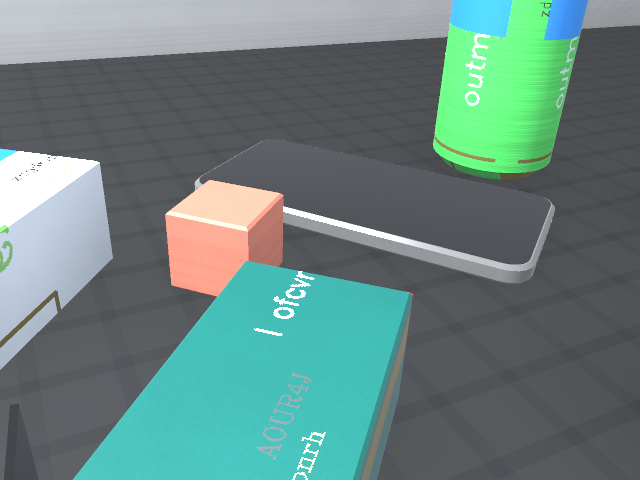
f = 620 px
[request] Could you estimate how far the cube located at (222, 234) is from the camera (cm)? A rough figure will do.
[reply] approx. 20 cm
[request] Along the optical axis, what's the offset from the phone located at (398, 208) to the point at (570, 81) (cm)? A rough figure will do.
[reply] approx. 23 cm
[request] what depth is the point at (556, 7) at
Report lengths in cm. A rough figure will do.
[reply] approx. 27 cm
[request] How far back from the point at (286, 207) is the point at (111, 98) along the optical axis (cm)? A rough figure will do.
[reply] approx. 15 cm
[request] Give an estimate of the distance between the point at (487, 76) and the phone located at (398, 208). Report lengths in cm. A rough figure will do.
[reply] approx. 8 cm
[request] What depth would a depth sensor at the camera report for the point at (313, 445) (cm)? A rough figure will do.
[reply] approx. 11 cm
